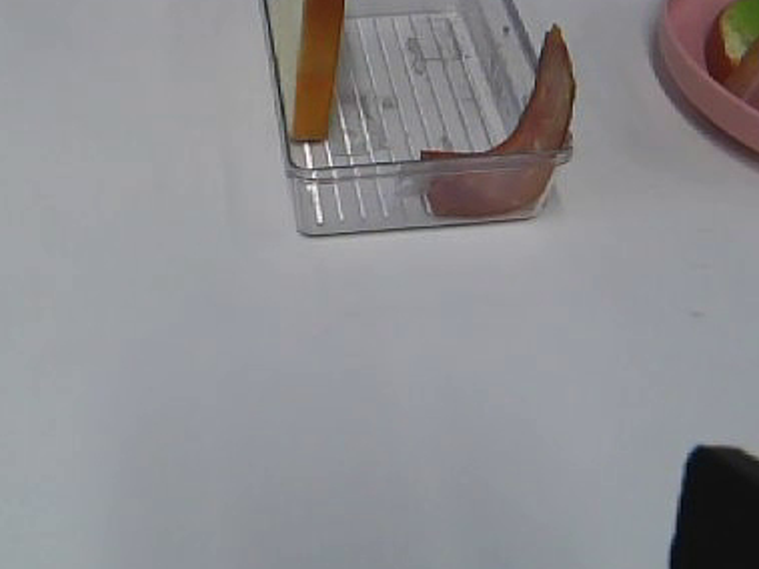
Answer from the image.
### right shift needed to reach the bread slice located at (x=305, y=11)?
Yes

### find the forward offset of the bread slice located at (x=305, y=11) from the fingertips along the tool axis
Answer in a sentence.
The remaining forward travel before the fingers are even with the bread slice located at (x=305, y=11) is 37.7 cm.

